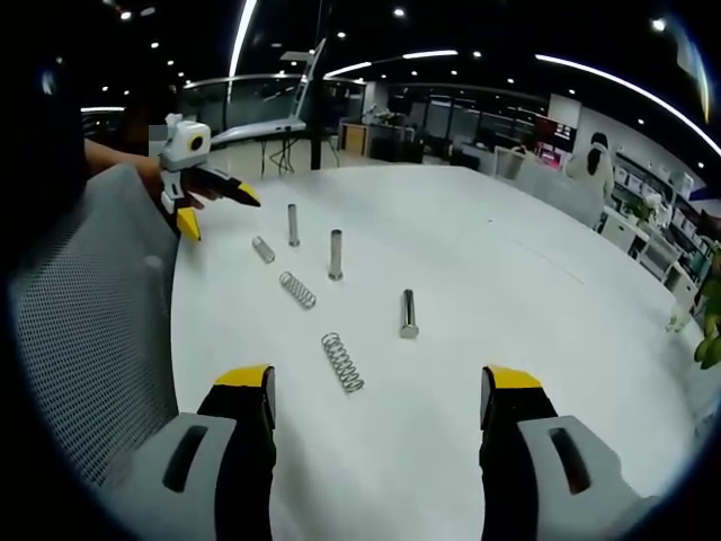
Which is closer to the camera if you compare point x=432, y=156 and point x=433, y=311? point x=433, y=311
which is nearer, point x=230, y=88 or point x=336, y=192 point x=336, y=192
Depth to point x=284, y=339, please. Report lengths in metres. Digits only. 0.200
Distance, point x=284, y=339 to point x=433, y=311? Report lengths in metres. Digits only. 0.154
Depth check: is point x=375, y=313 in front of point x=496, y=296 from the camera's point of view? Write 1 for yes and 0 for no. 1
